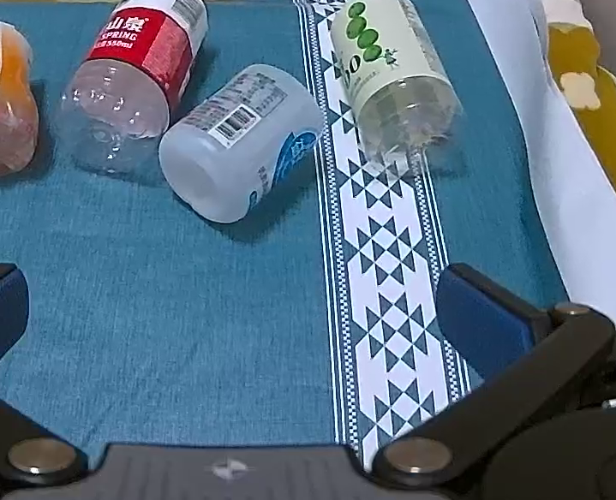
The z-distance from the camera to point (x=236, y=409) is 29.7 cm.
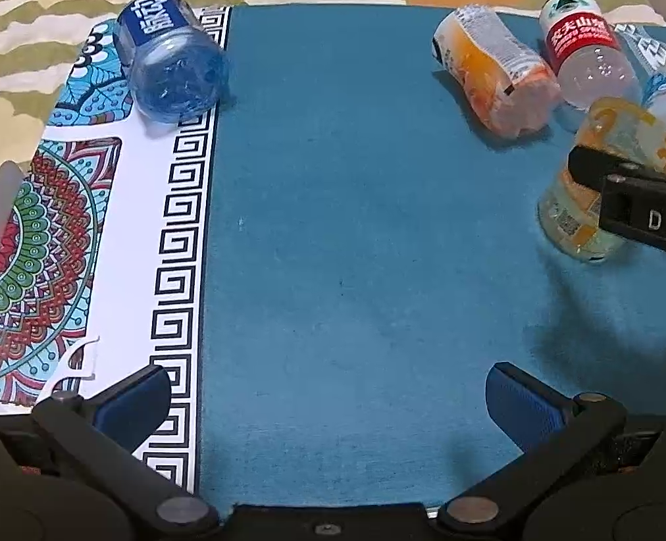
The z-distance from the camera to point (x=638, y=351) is 23.7 cm.
